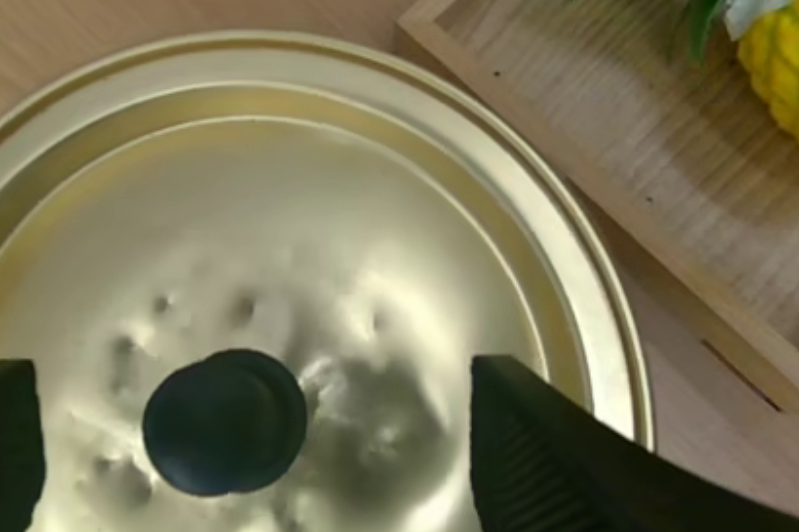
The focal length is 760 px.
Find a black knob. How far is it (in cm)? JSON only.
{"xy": [223, 419], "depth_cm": 12.9}
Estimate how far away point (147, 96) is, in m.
0.171
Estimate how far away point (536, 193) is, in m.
0.164
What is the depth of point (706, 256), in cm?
22.2
